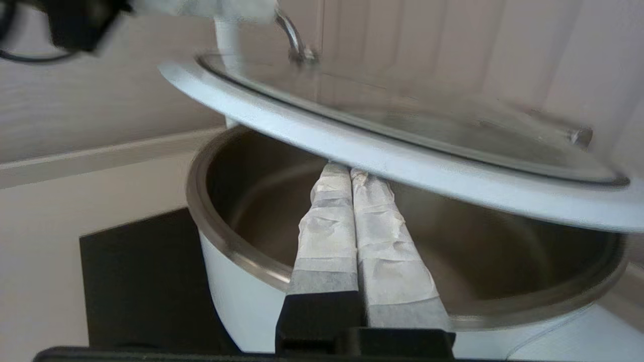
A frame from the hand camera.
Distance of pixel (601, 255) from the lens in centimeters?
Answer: 18.6 centimetres
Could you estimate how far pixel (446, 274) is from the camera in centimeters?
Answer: 31.6 centimetres
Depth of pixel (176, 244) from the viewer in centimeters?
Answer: 34.0 centimetres
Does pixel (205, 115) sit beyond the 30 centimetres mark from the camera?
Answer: Yes
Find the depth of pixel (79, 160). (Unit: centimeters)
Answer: 45.8 centimetres
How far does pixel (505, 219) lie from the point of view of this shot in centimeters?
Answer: 31.6 centimetres
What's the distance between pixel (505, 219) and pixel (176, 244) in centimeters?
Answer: 33.6 centimetres
